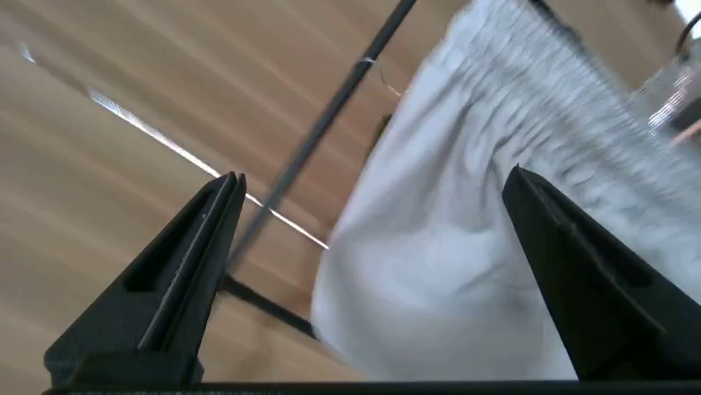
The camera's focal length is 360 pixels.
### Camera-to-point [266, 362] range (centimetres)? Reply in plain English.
The photo places point [266, 362] at a depth of 72.0 cm.

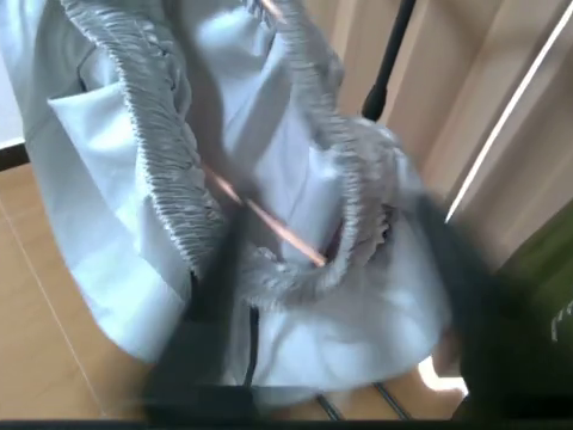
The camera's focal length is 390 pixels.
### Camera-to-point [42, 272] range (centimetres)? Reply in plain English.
The photo places point [42, 272] at a depth of 127.8 cm.

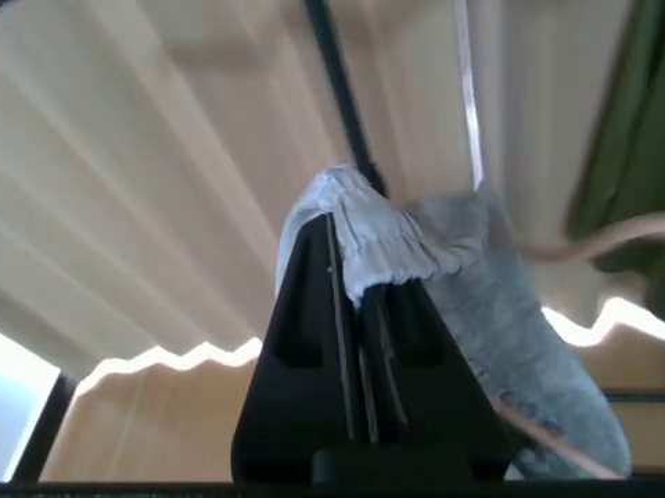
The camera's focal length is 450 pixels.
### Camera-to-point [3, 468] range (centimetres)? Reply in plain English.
The photo places point [3, 468] at a depth of 122.3 cm.

